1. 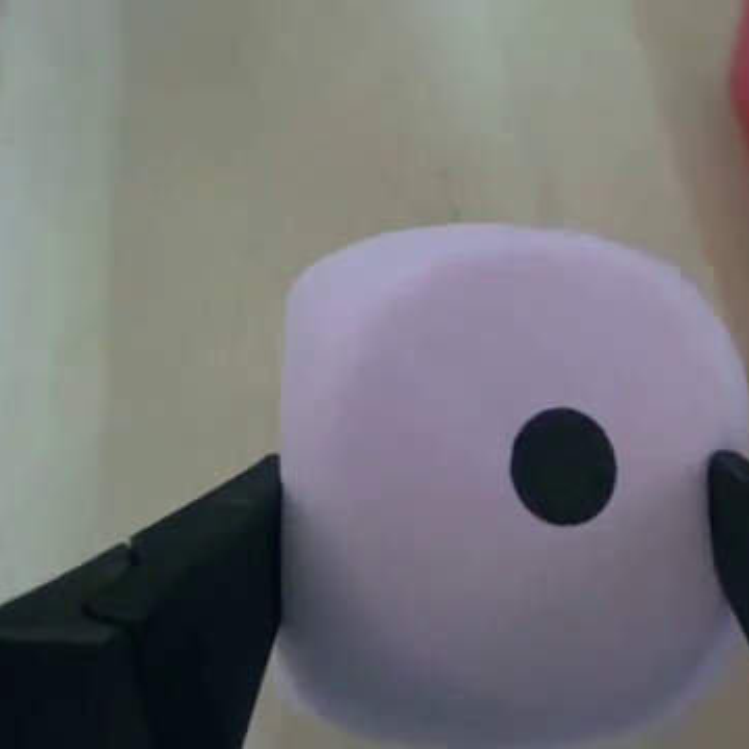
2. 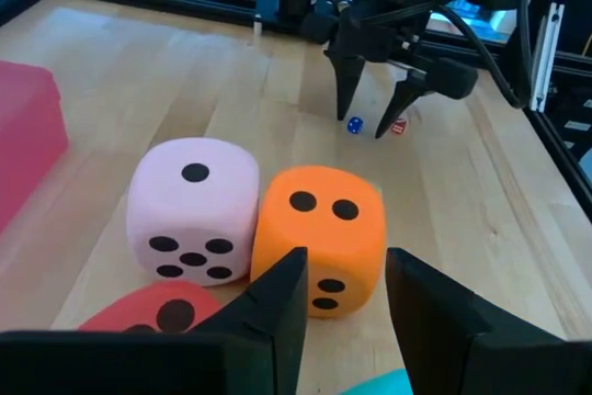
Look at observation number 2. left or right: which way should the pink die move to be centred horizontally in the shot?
right
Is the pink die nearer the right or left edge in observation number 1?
right
